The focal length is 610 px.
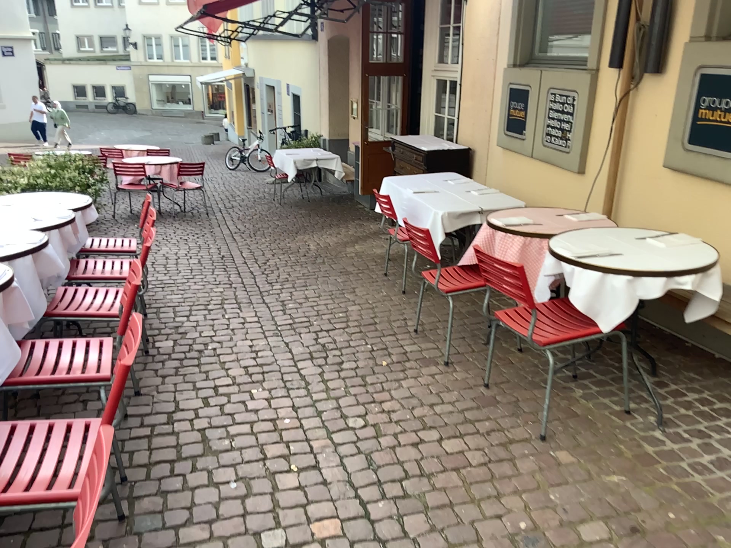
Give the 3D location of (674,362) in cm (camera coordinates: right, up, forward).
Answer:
(170, -48, 328)

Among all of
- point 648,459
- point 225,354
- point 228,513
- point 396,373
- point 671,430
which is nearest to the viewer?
point 228,513

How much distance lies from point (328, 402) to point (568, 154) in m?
2.90

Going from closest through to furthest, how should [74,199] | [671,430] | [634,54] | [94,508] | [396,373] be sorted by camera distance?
1. [94,508]
2. [671,430]
3. [396,373]
4. [634,54]
5. [74,199]

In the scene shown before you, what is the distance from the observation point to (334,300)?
4.52m

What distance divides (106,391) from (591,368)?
2.42 meters

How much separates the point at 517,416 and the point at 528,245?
83 centimetres

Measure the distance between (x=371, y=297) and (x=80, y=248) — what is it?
2.03 m

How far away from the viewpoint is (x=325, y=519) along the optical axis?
2.11 metres

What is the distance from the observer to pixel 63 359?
2406 millimetres

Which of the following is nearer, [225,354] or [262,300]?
[225,354]

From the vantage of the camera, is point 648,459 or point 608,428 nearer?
point 648,459

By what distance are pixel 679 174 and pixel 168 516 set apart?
3.19 meters

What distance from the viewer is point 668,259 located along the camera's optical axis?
2.53 metres

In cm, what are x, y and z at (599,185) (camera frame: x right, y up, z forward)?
(170, 63, 429)

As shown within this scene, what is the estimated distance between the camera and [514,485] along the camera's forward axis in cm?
227

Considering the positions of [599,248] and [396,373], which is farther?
[396,373]

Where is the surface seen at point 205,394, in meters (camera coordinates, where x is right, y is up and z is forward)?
(-0.77, -0.60, 3.03)

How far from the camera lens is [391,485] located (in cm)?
230

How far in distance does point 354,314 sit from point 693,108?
7.82ft

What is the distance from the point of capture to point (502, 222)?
3.42 m

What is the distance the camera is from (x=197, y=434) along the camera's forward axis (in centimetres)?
265

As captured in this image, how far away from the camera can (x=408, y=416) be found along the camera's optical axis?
2.80 metres
